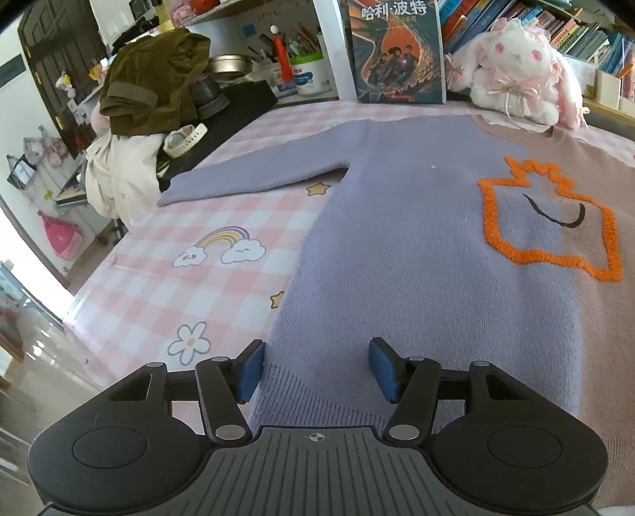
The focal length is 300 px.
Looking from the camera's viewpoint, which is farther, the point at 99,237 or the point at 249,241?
the point at 99,237

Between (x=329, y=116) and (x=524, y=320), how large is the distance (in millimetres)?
454

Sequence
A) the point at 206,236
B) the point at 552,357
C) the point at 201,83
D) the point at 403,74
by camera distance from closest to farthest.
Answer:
the point at 552,357, the point at 206,236, the point at 403,74, the point at 201,83

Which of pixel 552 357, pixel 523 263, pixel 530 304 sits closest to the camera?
pixel 552 357

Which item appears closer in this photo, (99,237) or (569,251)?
(569,251)

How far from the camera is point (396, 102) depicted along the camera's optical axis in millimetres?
447

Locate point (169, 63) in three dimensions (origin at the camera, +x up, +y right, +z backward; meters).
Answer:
(0.448, -0.317, -0.452)

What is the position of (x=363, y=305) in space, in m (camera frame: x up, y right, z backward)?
(-0.019, 0.026, -0.171)

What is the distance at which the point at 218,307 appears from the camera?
22.2 cm

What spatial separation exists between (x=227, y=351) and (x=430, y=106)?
47.7cm

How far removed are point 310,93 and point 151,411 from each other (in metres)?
0.69

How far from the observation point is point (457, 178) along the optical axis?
0.24 m

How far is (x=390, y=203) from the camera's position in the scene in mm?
239

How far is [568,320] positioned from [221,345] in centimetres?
23.0

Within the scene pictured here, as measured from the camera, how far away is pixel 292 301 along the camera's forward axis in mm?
175

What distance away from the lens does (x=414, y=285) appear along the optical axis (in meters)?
0.18

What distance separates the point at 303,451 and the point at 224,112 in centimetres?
60.7

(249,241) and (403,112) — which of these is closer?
(249,241)

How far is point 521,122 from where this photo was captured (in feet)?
1.10

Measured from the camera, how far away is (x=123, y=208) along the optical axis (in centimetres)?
50.3

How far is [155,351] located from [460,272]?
0.23 meters

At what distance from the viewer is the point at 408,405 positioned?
0.07m

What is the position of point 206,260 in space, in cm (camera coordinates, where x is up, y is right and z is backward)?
(1.3, -10.6, -26.6)
